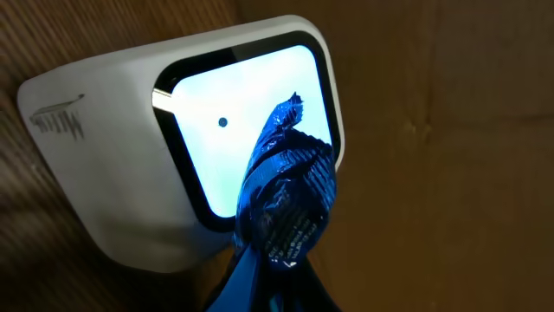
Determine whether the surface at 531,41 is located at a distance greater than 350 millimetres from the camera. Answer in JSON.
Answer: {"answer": false}
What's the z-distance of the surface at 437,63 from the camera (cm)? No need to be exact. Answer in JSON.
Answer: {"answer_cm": 17}
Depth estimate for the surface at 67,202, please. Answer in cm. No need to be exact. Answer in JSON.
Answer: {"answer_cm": 13}
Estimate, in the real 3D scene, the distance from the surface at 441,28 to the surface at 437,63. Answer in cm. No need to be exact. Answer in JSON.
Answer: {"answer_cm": 2}
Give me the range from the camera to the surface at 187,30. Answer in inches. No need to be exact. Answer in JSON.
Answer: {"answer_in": 7}
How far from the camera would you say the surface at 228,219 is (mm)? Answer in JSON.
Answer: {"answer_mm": 118}
